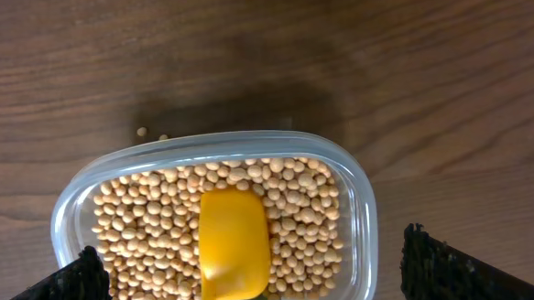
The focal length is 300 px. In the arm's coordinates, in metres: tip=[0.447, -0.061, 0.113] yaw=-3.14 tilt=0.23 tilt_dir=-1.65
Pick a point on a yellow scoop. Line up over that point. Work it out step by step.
Yellow scoop: at (234, 245)
Spot straight below the gripper: (241, 201)
Gap right in the image ≈ -0.004 m
Gap up in the image ≈ -0.021 m
Image right, in the arm's axes = (cos(yaw), sin(yaw)) = (cos(-3.14), sin(-3.14)) = (-1.000, -0.002)
Image up, in the arm's axes = (-sin(yaw), cos(yaw)) = (0.002, -1.000)
Move = gap right * image right + gap up * image up = -0.004 * (-1.000, -0.002) + (-0.021) * (0.002, -1.000) = (0.004, 0.021) m
New position = tip + move = (0.447, -0.061) + (0.004, 0.021) = (0.451, -0.040) m
Distance to move = sqrt(0.004^2 + 0.021^2) = 0.021 m
Lined up before moving (within 0.02 m)? 0.021 >= 0.02, so no
